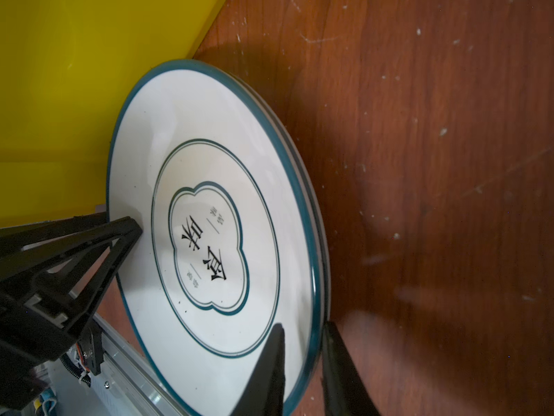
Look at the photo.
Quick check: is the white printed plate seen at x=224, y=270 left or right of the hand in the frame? Left.
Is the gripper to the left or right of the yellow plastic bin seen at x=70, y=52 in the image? Right.
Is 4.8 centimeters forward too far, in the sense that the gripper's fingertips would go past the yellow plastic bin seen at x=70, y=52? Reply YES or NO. NO.
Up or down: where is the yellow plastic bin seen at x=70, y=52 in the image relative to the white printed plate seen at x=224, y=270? Up.
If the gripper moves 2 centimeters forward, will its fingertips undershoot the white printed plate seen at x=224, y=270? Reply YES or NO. YES.
